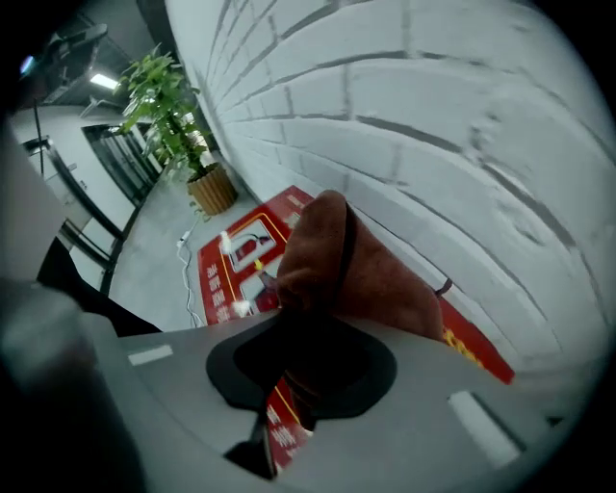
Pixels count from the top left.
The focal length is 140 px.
Q: In terms of depth, which comes first from the camera: the spot at pixel [254, 158] or the spot at pixel [315, 179]? Answer in a sentence.
A: Pretty sure it's the spot at pixel [315, 179].
Q: Nearer to camera: the spot at pixel [422, 207], or the spot at pixel [228, 212]? Tell me briefly.
A: the spot at pixel [422, 207]
Q: Report the depth value at the red box at [236, 254]. Report lengths in m. Answer in a sentence.
A: I'd say 0.167m.
Q: How far is the spot at pixel [412, 228] from me, looking through this camera? Report lengths in m. Tell me briefly.
A: 0.144m or so.
